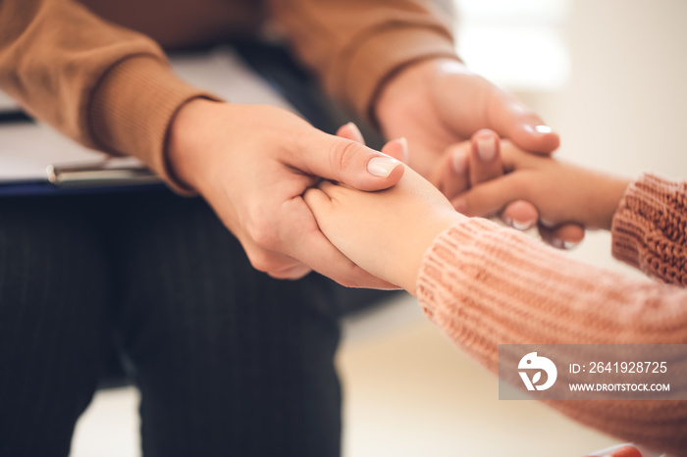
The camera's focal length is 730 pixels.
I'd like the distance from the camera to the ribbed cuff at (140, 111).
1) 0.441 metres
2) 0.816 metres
1) 0.441 metres

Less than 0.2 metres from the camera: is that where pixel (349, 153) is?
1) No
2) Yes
1) No

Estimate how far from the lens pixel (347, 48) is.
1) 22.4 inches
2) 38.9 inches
1) 22.4 inches

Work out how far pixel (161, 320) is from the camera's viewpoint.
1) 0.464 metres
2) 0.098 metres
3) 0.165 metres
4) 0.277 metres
1) 0.464 metres

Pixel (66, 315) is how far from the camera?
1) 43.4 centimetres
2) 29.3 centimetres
1) 43.4 centimetres

